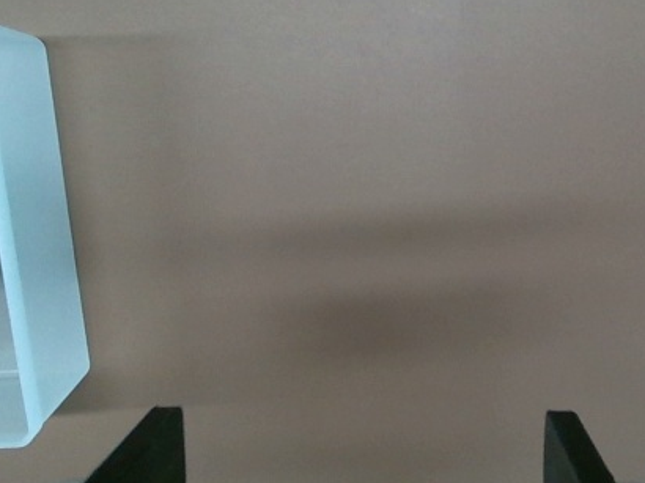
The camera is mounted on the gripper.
Projected onto the approach axis, the distance from the fingertips to the bin located at (38,247) comes to 32 centimeters.
The TCP must translate sideways to align with the bin located at (38,247), by 28 centimeters to the left.
